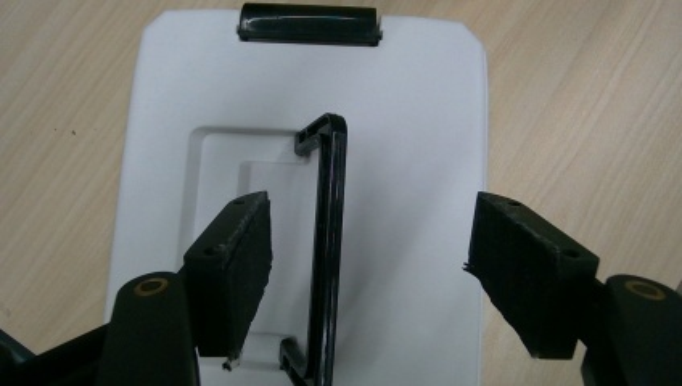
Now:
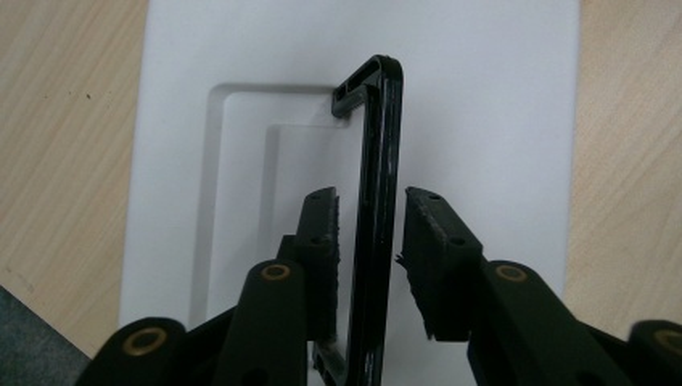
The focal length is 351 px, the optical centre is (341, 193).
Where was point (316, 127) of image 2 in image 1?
[281, 164]
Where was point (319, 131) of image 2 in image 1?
[284, 167]
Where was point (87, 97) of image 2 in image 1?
[72, 133]
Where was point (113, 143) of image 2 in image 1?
[96, 175]
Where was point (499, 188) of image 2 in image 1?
[429, 213]
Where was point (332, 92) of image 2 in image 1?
[294, 135]
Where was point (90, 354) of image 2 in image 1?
hidden
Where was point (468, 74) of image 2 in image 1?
[404, 122]
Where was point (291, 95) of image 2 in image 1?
[261, 137]
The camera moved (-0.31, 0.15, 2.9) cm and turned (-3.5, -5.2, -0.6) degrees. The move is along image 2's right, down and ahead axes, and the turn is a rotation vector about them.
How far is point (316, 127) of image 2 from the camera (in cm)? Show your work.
In image 1: (281, 164)
Lens distortion: small
With the camera's turn undone = (281, 164) rotated by (3.5, 5.2, 0.6) degrees = (313, 142)
Shift in y = 142 - 127 = 15 px
Pixels from centre = 142 - 193 = -51 px
Depth = (focal length * move down - pixels from centre * move ahead) / shift = (351 * 0.15 - (-51) * 2.9) / 15 = (52.65 - (-147.9)) / 15 = 200.55 / 15 = 13.4 cm
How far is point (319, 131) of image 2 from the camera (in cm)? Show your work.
In image 1: (284, 167)
Lens distortion: small
With the camera's turn undone = (284, 167) rotated by (3.5, 5.2, 0.6) degrees = (316, 145)
Shift in y = 145 - 131 = 14 px
Pixels from centre = 145 - 193 = -48 px
Depth = (focal length * move down - pixels from centre * move ahead) / shift = (351 * 0.15 - (-48) * 2.9) / 14 = (52.65 - (-139.2)) / 14 = 191.85 / 14 = 13.7 cm
